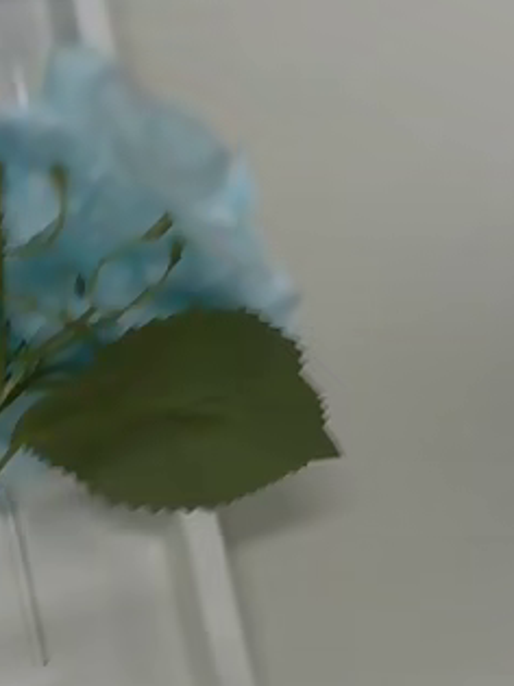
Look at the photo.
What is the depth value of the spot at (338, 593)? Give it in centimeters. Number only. 35.3
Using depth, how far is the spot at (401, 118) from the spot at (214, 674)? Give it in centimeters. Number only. 25.0
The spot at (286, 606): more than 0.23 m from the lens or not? Yes
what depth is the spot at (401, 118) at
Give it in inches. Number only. 15.4
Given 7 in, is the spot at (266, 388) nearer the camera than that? No
